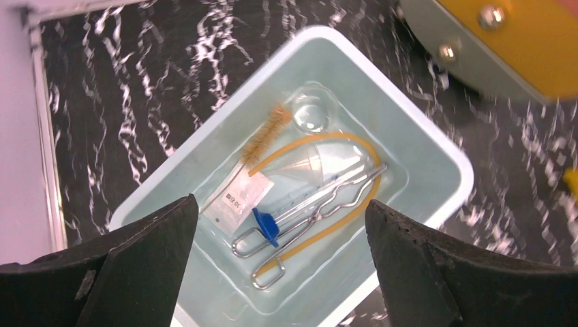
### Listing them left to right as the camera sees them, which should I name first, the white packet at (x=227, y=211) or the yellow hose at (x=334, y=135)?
the white packet

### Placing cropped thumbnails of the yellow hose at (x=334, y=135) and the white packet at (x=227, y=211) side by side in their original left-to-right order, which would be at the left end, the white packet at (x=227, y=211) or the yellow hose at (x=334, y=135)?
the white packet

